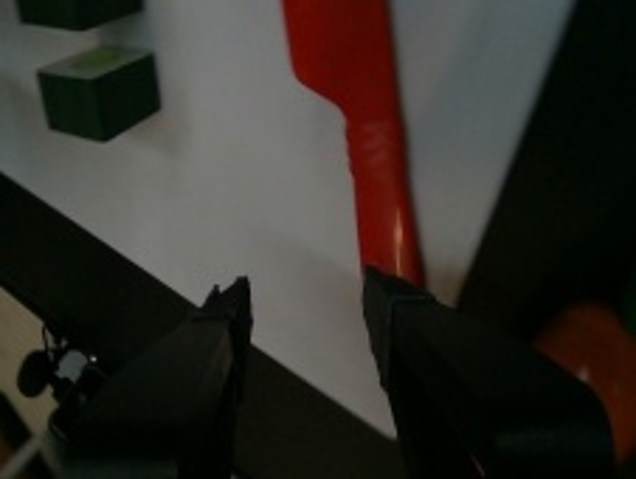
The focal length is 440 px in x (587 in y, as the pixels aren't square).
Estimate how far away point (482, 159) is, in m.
0.15
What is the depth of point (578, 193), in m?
0.14
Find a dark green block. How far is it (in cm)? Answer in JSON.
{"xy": [102, 94], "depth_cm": 18.2}
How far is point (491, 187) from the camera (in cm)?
15.0
